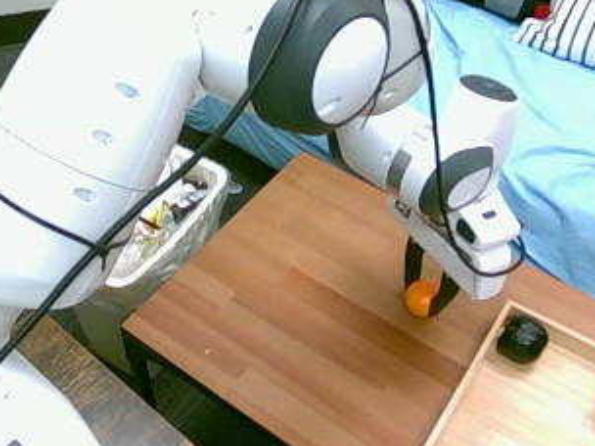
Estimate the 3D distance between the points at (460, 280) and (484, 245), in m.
0.081
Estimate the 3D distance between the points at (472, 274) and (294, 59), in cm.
57.0
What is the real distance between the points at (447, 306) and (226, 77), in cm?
64.9
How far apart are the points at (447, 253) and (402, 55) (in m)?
0.437
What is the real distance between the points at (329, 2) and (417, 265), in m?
0.667
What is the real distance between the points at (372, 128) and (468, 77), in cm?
12.5
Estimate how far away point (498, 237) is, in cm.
90.2
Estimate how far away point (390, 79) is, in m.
0.620
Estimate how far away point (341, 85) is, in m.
0.469
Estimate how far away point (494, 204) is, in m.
0.928
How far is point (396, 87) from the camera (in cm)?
63.3
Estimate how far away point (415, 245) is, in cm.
105.0
